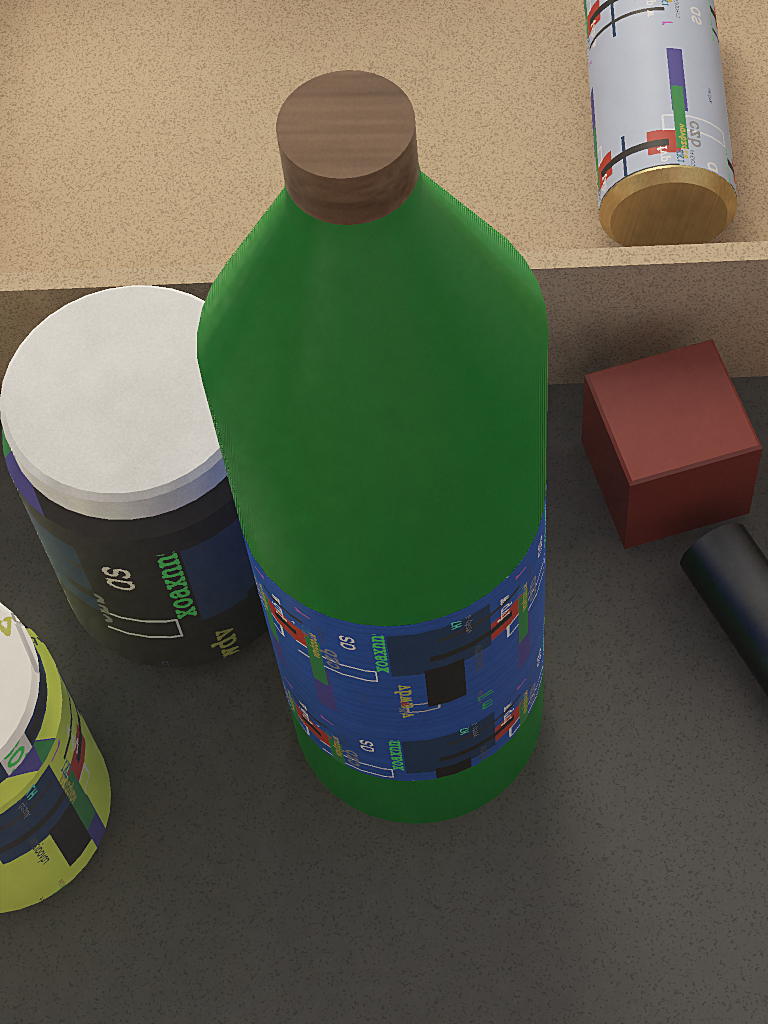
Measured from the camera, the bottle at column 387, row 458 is 459 millimeters away.
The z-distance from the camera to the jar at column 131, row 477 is 598 millimeters.
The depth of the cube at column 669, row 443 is 676 millimeters.
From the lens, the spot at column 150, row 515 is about 605 millimeters away.
